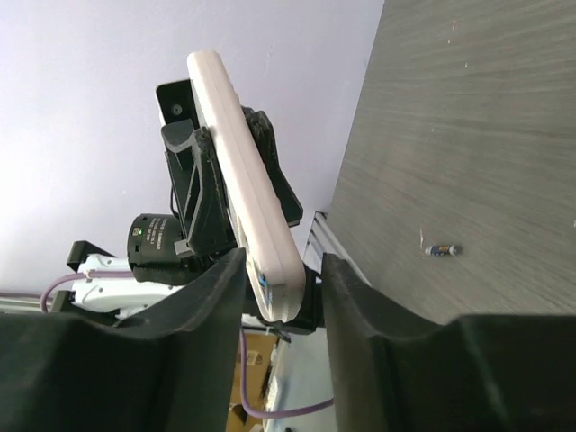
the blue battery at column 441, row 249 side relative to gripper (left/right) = right
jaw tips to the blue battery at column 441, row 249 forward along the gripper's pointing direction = 11.4 centimetres
